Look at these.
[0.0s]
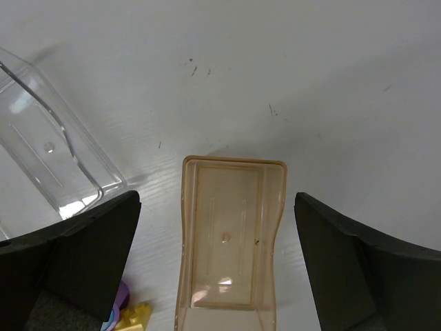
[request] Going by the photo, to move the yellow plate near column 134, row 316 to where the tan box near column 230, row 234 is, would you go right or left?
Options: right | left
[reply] right
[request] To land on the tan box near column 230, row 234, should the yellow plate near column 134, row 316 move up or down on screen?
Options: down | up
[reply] up
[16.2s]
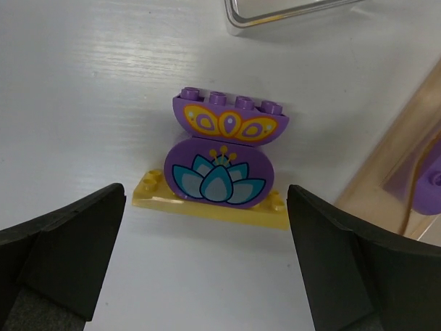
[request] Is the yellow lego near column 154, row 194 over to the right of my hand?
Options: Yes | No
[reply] No
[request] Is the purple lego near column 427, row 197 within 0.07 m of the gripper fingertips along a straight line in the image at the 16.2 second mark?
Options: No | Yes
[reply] No
